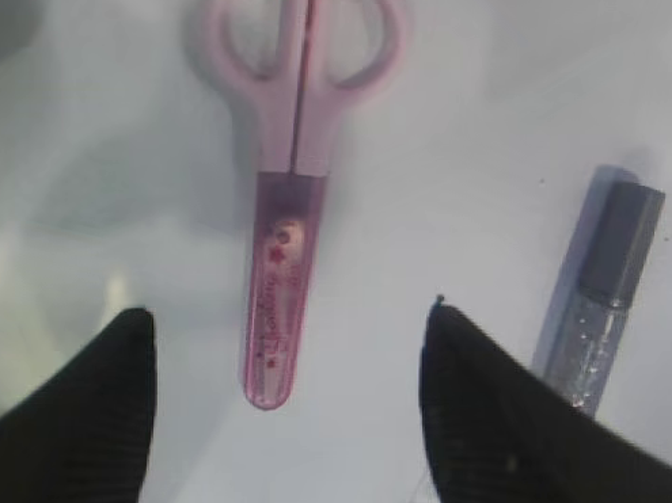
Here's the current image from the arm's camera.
[request] How much farther forward along the gripper's pointing direction is the translucent purple blade cover @ (289,242) than the fingertips (cm)? Leave out the unit.
[reply] 6.4
[request] With a tolerance of 2.4 cm, is the gripper pointed at the translucent purple blade cover @ (289,242)?
[reply] Yes.
